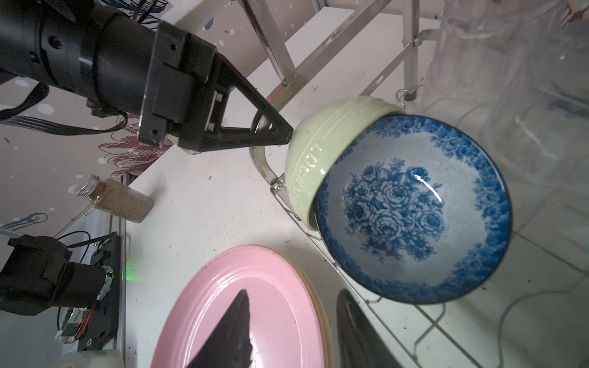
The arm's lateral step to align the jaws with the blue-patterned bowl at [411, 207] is 9.0 cm to the right.
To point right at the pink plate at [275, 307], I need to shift 1.8 cm to the left and 12.8 cm down.
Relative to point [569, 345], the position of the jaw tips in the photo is higher.
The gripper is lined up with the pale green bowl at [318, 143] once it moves 1.8 cm to the right and 4.6 cm up.
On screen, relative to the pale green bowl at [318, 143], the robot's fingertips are lower.
